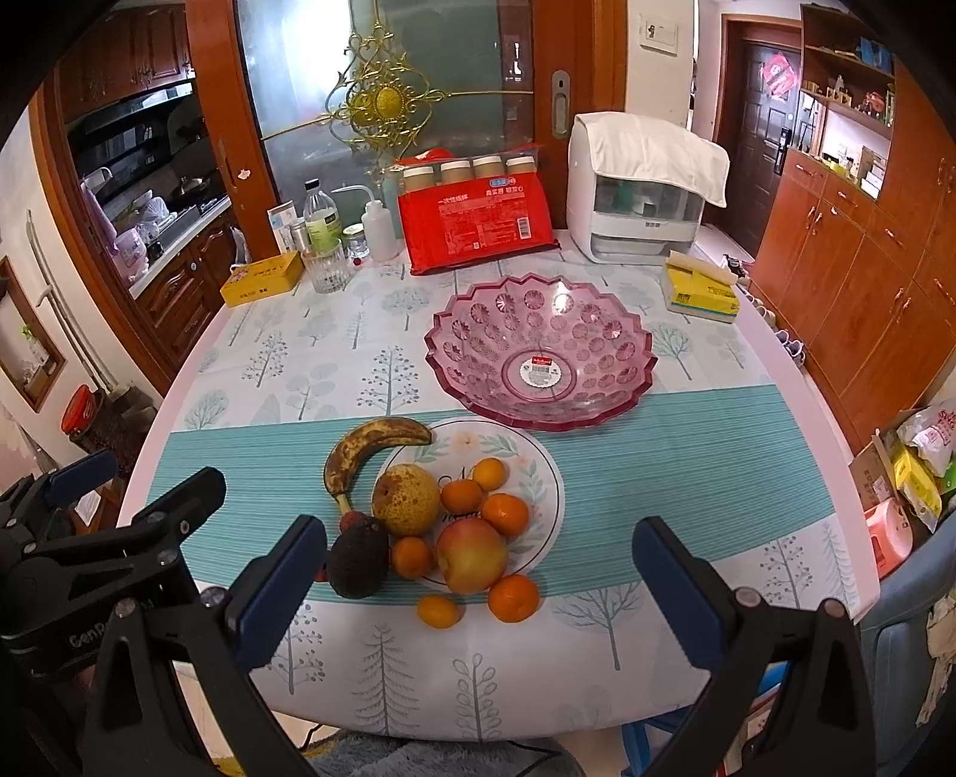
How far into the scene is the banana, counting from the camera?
approximately 0.395m
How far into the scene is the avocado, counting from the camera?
approximately 0.283m
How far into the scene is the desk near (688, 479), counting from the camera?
approximately 0.367m
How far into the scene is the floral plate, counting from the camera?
approximately 0.388m
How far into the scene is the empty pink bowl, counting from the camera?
approximately 0.502m
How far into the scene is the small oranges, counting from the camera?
approximately 0.322m
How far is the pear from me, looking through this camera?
approximately 0.316m
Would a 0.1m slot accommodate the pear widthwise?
yes
